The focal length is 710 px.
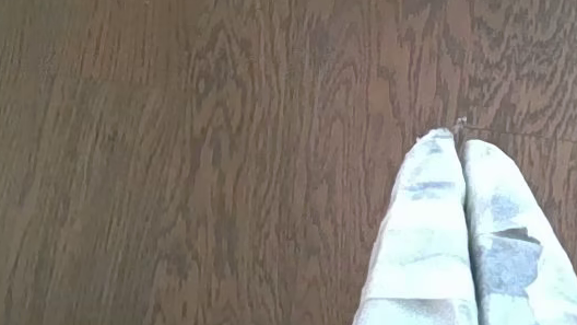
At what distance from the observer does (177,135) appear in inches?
27.15

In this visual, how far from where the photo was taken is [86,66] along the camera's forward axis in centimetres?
71.5

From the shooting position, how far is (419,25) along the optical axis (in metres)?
0.69

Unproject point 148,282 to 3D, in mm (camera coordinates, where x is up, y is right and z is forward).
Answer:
(-110, -124, 662)

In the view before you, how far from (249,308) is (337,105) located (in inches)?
8.12

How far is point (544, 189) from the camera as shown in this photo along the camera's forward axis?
0.64 metres

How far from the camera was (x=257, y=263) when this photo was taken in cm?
65.5

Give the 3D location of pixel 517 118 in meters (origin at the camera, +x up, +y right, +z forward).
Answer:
(0.043, 0.222, 0.658)

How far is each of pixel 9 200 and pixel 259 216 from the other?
23.2 centimetres

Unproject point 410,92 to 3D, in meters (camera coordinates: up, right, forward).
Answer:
(0.067, 0.120, 0.674)

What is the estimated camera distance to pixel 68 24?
726 millimetres

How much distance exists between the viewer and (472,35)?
680mm

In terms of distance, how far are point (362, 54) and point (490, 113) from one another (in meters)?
0.14

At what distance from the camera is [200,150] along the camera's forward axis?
0.68 metres

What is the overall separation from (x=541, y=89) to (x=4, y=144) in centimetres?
51.3

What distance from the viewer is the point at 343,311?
0.64 meters
